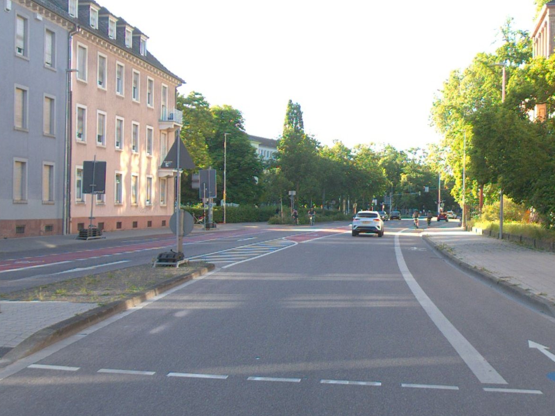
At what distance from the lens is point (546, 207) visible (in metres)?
28.2

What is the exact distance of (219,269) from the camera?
60.7 ft

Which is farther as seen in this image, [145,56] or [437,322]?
[145,56]

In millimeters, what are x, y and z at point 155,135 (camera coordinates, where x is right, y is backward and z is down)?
(-9000, -57106, -5081)

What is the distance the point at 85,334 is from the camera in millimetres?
8918

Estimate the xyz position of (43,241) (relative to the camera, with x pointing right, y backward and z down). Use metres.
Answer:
(-11.23, -37.46, 1.56)

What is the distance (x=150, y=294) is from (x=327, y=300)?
2.99m

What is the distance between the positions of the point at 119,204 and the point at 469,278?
35041 mm

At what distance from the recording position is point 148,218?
183 ft

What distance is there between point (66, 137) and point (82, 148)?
2.30 metres

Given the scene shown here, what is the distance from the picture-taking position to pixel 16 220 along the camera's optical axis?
124ft

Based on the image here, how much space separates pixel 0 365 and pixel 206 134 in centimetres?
6979

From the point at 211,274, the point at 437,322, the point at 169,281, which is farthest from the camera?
the point at 211,274

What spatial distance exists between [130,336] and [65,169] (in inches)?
1384

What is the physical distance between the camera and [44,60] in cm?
4040

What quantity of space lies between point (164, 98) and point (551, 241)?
37.9 m

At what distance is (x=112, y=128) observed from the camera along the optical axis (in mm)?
49427

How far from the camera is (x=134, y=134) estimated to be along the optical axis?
2080 inches

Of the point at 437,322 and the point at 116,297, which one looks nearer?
the point at 437,322

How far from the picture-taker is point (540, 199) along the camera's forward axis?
28.5 m

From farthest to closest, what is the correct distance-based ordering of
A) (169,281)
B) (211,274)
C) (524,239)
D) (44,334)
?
(524,239), (211,274), (169,281), (44,334)

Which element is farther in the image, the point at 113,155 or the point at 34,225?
the point at 113,155

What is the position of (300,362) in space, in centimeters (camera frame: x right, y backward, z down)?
(23, -764, 148)
